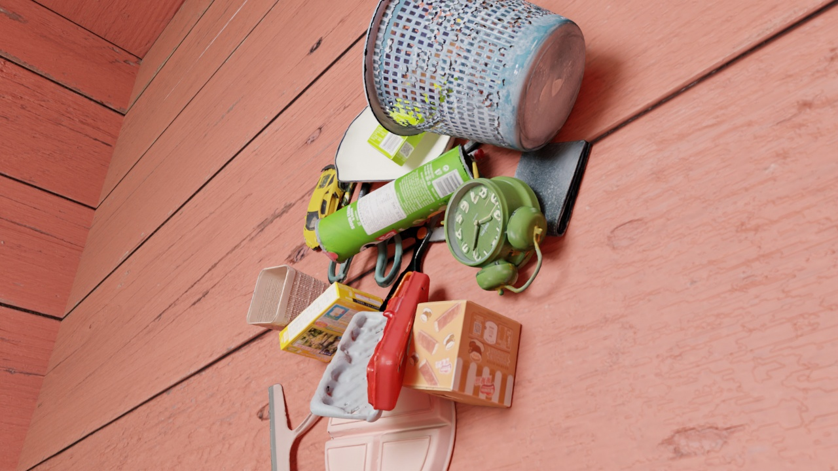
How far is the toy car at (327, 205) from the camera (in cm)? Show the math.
Edges: (336, 169), (305, 243)
Real size: about 14.1 cm
Size in pixels = sqrt((336 - 305)^2 + (243 - 169)^2) = 80 px
Focal length: about 600 px
Distance from the camera = focal length * real size / size in pixels = 600 * 14.1 / 80 = 105.8 cm
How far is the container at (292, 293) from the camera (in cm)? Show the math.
Edges: (289, 265), (260, 326)
Real size: about 10.4 cm
Size in pixels = sqrt((289 - 260)^2 + (326 - 265)^2) = 68 px
Distance from the camera = focal length * real size / size in pixels = 600 * 10.4 / 68 = 91.8 cm
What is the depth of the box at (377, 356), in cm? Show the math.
Edges: (414, 271), (346, 418)
Real size: about 19.1 cm
Size in pixels = sqrt((414 - 346)^2 + (418 - 271)^2) = 162 px
Distance from the camera = focal length * real size / size in pixels = 600 * 19.1 / 162 = 70.7 cm
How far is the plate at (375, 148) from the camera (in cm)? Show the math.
Edges: (339, 144), (453, 144)
Real size: about 17.9 cm
Size in pixels = 453 - 339 = 114 px
Distance from the camera = focal length * real size / size in pixels = 600 * 17.9 / 114 = 94.2 cm
